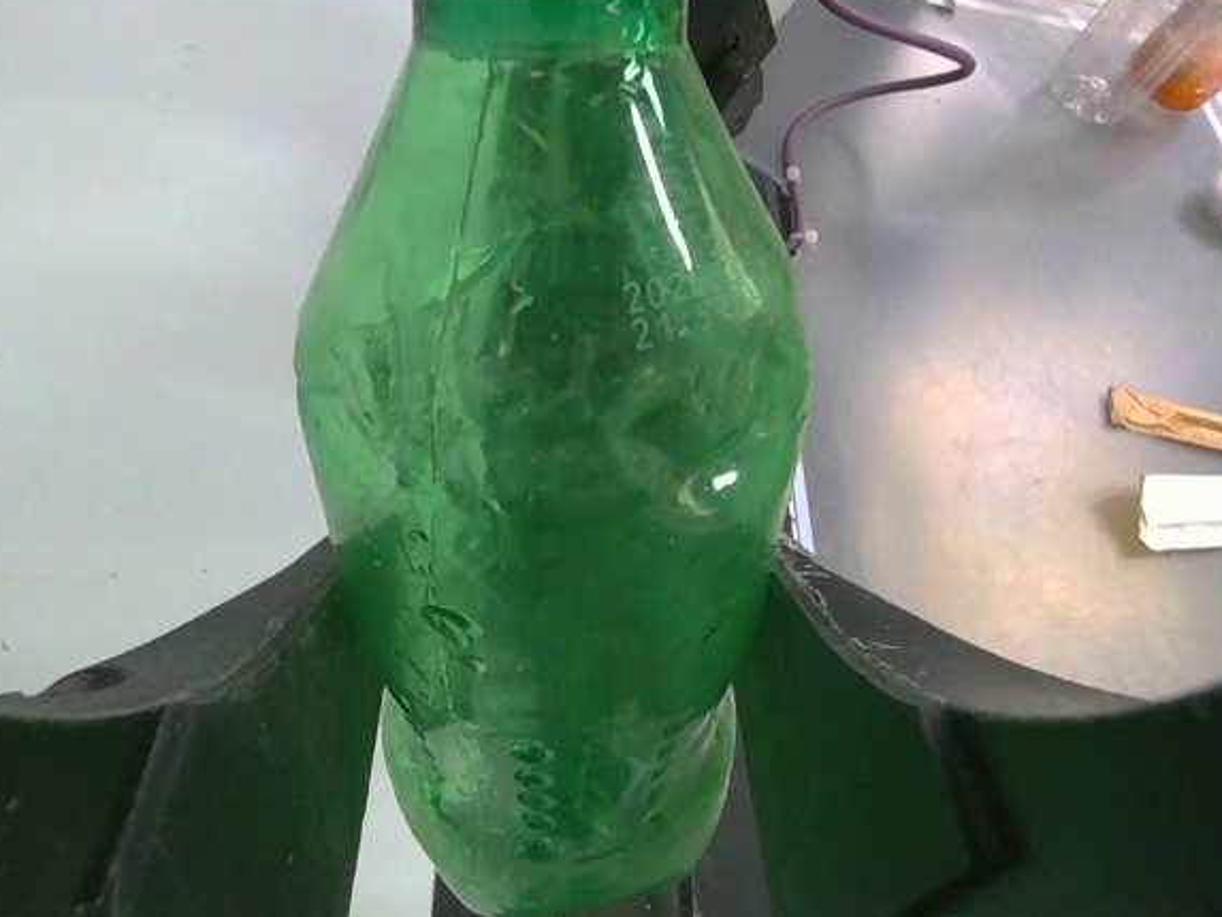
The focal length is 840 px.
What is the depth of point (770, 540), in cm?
10.7
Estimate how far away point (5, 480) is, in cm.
33.3
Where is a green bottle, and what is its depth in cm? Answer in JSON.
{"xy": [553, 361], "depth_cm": 8.1}
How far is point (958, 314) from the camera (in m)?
0.482
